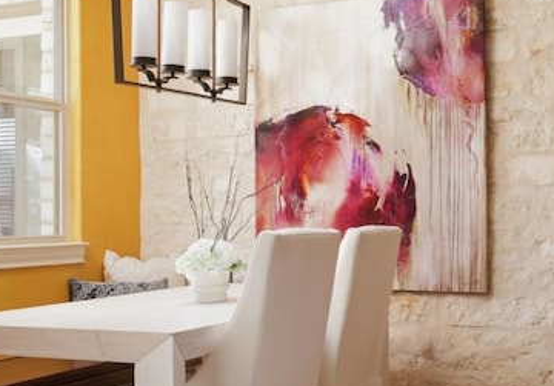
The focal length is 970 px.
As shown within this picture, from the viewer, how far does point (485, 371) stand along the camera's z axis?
4.89 m

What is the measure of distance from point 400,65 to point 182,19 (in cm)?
186

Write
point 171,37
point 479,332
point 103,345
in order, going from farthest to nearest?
point 479,332
point 171,37
point 103,345

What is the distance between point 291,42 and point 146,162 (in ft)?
3.83

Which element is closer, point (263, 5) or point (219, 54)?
point (219, 54)

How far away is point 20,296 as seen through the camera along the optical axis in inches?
189

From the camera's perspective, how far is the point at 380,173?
5.07 meters

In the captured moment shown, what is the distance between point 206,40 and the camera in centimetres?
356

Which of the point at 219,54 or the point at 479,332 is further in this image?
the point at 479,332

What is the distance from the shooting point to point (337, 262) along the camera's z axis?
146 inches

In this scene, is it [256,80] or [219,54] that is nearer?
[219,54]

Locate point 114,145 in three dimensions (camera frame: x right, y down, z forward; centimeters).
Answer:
(-94, -28, 558)

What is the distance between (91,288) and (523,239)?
7.29ft

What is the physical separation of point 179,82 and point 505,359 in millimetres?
2452

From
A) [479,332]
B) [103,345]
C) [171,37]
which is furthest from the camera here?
[479,332]

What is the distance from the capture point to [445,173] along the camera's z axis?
4934mm

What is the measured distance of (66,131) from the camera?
5284 mm

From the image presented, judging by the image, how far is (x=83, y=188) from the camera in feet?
17.4

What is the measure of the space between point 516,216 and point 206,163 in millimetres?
1779

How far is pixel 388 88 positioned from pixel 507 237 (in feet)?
3.17

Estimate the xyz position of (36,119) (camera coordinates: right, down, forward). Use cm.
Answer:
(-127, -39, 508)

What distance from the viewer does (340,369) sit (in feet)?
12.3

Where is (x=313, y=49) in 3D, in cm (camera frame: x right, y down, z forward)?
(19, -77, 525)
